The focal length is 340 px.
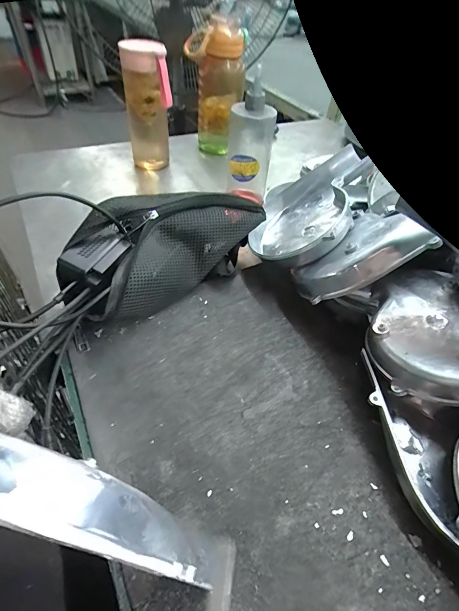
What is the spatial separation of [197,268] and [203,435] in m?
0.202

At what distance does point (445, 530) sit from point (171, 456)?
0.220 meters

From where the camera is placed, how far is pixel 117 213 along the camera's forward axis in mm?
379

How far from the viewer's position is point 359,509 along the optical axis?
280 mm

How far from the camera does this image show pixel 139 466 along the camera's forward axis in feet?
0.950

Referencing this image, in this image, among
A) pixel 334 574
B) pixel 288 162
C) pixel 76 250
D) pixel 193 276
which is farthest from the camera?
pixel 288 162

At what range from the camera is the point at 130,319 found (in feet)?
1.268

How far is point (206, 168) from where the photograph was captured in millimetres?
683

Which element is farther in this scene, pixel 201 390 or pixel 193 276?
pixel 193 276

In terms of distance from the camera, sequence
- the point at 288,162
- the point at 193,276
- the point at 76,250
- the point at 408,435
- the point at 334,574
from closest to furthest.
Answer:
the point at 334,574 < the point at 408,435 < the point at 76,250 < the point at 193,276 < the point at 288,162

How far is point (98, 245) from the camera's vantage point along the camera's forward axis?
37.2cm

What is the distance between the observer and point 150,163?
2.204 feet

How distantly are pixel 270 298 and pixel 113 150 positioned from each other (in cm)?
51.0

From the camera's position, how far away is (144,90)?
566mm

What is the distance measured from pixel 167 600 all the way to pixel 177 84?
1393 mm

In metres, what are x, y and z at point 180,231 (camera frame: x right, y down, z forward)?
(-0.060, -0.090, 0.410)

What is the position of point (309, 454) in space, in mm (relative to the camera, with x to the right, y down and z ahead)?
(73, 137, 307)

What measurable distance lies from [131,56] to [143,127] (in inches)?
4.11

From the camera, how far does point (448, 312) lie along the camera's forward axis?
12.76 inches

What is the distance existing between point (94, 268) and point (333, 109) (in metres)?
0.927

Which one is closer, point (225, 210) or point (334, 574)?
point (334, 574)

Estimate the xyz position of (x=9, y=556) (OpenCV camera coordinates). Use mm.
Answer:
(-215, 244, 326)

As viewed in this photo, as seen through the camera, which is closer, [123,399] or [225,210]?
[123,399]
